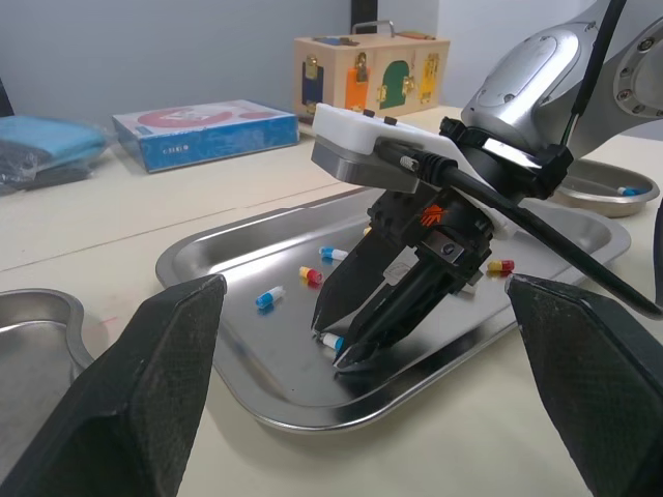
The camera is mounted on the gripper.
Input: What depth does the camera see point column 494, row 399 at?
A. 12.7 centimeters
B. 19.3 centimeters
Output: B
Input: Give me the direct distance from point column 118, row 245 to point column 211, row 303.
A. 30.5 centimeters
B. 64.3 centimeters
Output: A
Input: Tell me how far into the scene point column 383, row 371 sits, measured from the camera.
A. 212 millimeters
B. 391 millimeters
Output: A
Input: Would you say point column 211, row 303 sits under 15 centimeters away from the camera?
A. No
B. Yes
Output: B
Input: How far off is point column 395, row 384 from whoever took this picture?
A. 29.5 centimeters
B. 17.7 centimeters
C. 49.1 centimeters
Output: B
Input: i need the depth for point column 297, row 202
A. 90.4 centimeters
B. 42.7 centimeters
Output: B
